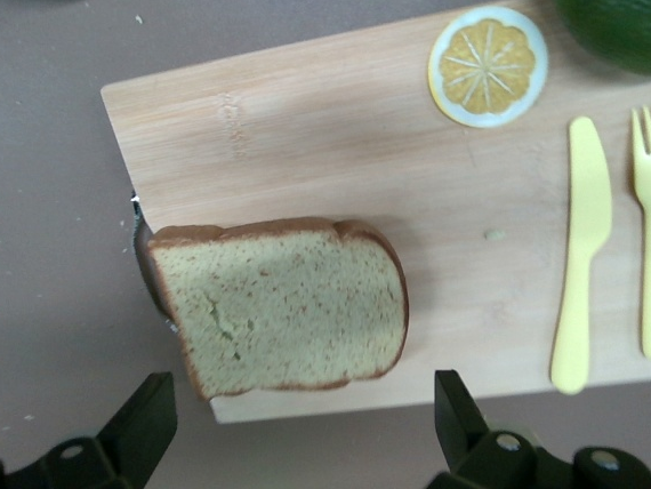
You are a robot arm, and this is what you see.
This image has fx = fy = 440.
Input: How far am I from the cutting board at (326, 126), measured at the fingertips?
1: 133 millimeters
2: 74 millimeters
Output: 1
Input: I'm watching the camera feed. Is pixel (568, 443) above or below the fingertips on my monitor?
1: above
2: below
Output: 2
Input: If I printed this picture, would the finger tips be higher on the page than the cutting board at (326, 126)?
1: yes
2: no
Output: 2
